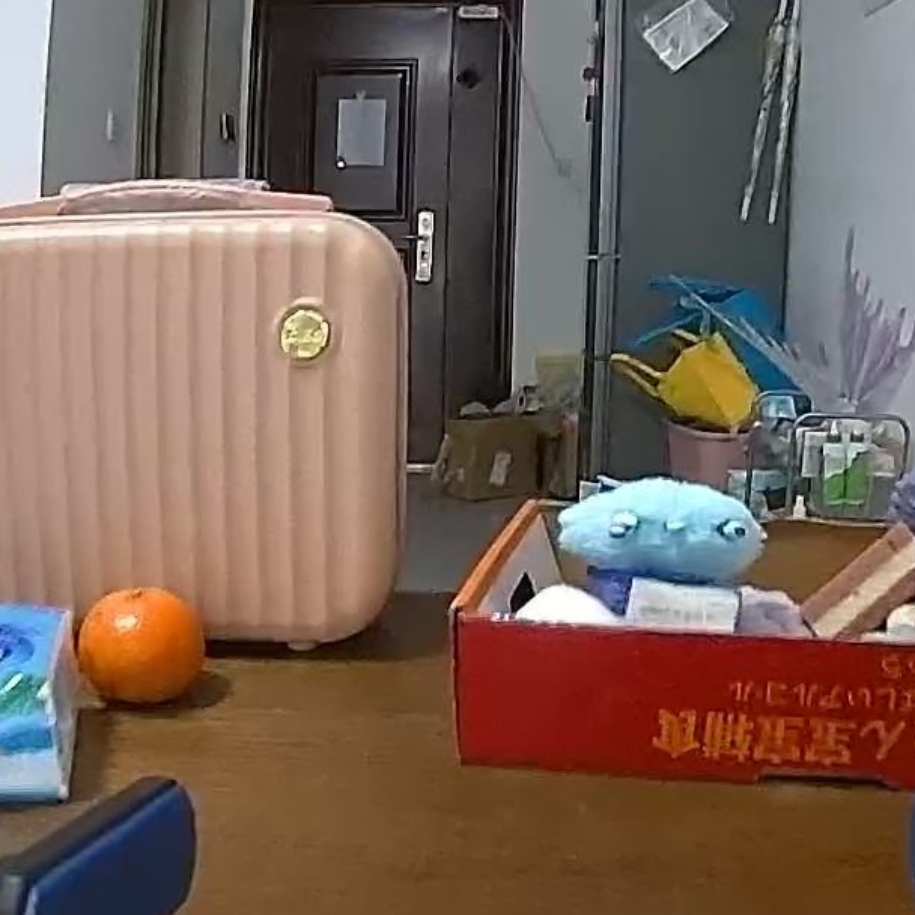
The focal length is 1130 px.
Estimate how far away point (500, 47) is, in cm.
458.7
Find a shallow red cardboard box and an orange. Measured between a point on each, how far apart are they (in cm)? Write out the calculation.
Shallow red cardboard box: pixel (802, 715), depth ≈ 45.9 cm
Orange: pixel (139, 641), depth ≈ 50.9 cm
Offset across the image ≈ 30.2 cm
Depth offset = 50.9 − 45.9 = 5.0 cm
Straight-line distance = √(offset across the image² + depth offset²) = √(30.2² + 5.0²) = 30.6 cm
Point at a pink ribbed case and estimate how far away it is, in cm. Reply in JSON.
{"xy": [143, 422], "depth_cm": 55.9}
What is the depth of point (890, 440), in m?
2.179
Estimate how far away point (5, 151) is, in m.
2.468
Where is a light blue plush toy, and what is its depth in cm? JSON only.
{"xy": [659, 531], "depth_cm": 48.4}
